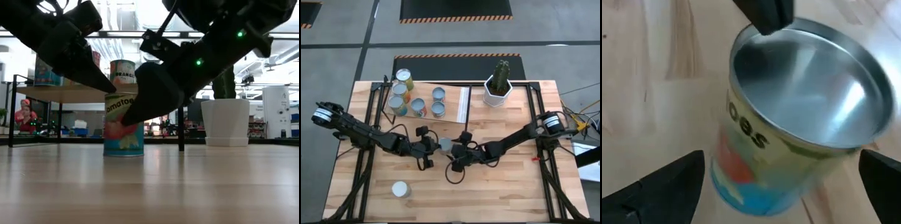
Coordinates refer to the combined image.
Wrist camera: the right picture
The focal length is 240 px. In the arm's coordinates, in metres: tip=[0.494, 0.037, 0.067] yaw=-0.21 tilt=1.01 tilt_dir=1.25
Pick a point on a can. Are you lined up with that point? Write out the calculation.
Can: pixel (796, 116)
Going straight down, the gripper lands at: (788, 165)
Error right in the picture ≈ -0.004 m
Error up in the picture ≈ 0.005 m
Picture right, in the arm's axes = (cos(yaw), sin(yaw)) = (cos(-0.21), sin(-0.21)) = (0.978, -0.208)
Picture up, in the arm's axes = (-sin(yaw), cos(yaw)) = (0.208, 0.978)
Move = error right × picture right + error up × picture up = -0.004 × (0.978, -0.208) + 0.005 × (0.208, 0.978) = (-0.003, 0.006) m
Target = tip + move = (0.494, 0.037) + (-0.003, 0.006) = (0.491, 0.043) m
Distance to move = √((-0.003)² + 0.006²) = 0.007 m
Lined up (within 0.02 m)? 0.007 < 0.02, so yes
